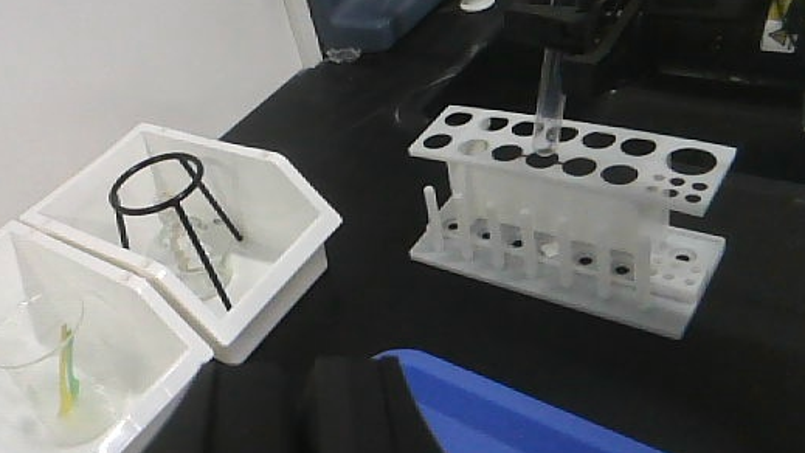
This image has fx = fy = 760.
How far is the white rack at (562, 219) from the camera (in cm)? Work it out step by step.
Actual span ≈ 13.7 cm
Endpoints: (548, 300), (580, 123)
Span in pixels = √((580 − 548)² + (300 − 123)²) = 180 px
Depth = focal length × actual span / span in pixels = 760 × 13.7 / 180 = 57.8 cm
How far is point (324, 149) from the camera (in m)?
0.83
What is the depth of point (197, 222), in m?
0.68
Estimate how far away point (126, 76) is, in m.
0.80
